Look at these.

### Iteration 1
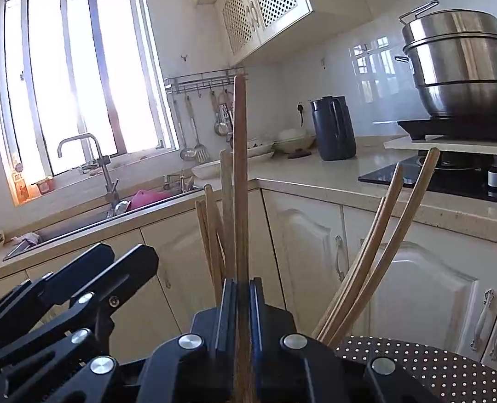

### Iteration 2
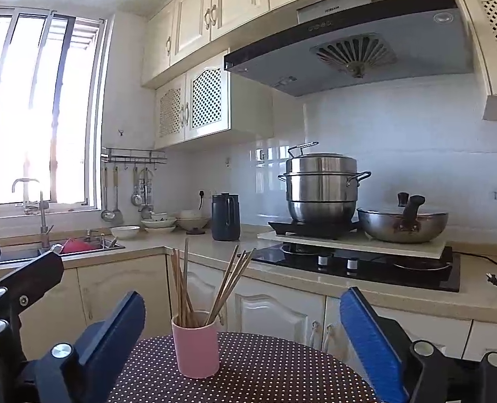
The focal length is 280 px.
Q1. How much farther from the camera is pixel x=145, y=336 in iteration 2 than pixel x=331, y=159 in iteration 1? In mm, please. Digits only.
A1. 180

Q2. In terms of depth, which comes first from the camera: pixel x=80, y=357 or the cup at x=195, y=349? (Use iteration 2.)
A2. pixel x=80, y=357

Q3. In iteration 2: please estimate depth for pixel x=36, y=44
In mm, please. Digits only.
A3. 1206

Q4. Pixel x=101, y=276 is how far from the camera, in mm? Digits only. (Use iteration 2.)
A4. 1016

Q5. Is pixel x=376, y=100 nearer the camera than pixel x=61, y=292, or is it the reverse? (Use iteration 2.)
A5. pixel x=61, y=292

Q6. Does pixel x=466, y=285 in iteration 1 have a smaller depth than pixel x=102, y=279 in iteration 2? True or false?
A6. True

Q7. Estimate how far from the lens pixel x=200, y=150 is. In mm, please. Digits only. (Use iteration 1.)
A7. 1418

